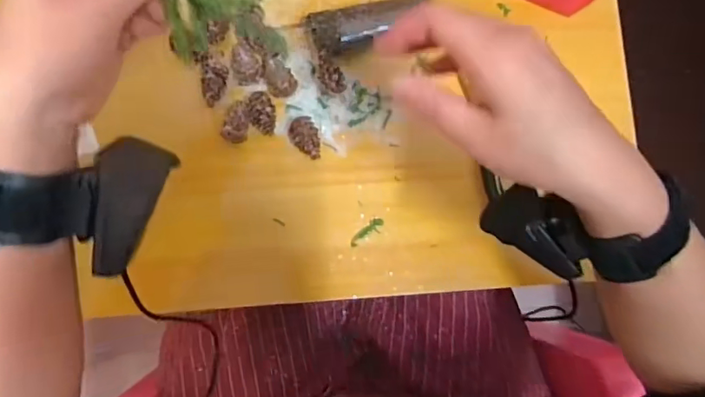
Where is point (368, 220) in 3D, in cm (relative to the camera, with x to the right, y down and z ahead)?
(1.3, 1.8, 43.2)

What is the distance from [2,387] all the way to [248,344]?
21.5 centimetres

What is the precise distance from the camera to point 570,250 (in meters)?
0.30

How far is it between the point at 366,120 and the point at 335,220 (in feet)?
0.29

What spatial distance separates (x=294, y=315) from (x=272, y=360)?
0.144ft

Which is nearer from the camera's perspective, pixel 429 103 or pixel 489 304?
pixel 429 103

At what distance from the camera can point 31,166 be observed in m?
0.24

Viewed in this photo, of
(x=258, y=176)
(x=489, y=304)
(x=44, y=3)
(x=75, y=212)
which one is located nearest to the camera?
(x=44, y=3)

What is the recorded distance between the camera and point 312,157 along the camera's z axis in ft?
1.41

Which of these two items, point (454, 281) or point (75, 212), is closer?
point (75, 212)

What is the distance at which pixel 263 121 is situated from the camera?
0.42 m

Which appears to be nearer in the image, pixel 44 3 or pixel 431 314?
pixel 44 3

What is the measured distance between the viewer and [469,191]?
44.2cm

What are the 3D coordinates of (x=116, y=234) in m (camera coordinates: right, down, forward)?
(-0.128, 0.019, 0.281)

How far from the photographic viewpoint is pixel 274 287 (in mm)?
423

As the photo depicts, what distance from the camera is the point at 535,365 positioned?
50.8cm

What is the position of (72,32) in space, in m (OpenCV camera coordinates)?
(-0.122, -0.072, 0.226)

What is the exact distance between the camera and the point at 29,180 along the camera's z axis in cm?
24.4

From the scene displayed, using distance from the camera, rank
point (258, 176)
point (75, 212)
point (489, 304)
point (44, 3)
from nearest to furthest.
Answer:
point (44, 3) → point (75, 212) → point (258, 176) → point (489, 304)

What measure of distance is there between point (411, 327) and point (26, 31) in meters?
0.37

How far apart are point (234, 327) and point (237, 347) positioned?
0.02m

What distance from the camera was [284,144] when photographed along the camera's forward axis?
43.2cm

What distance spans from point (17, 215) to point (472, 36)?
22.8 centimetres
